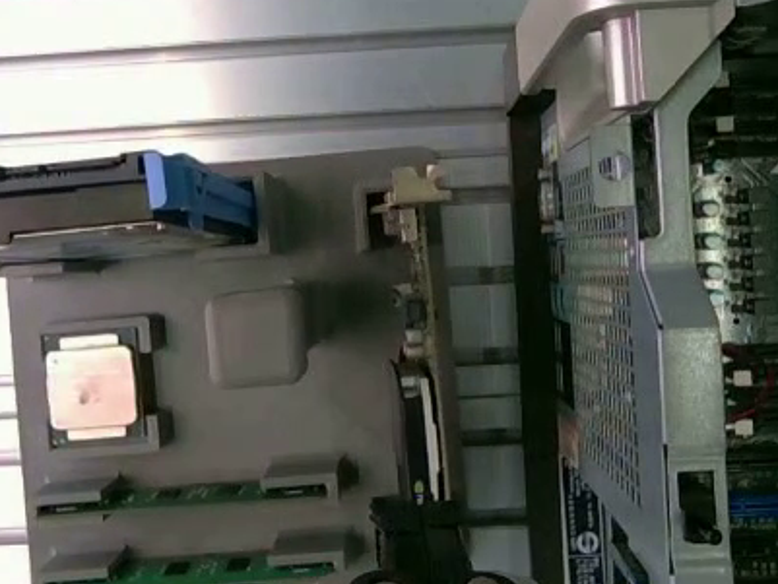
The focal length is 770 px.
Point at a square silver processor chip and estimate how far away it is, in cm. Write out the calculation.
Position in the image: (92, 379)
Endpoints: (87, 337), (96, 437)
Size in pixels = sqrt((96 - 87)^2 + (437 - 337)^2) = 100 px
Actual size: about 4.8 cm
Depth = focal length * actual size / size in pixels = 770 * 4.8 / 100 = 37.0 cm
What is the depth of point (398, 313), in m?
0.371
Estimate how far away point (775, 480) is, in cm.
35.1
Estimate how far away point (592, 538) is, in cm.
35.6
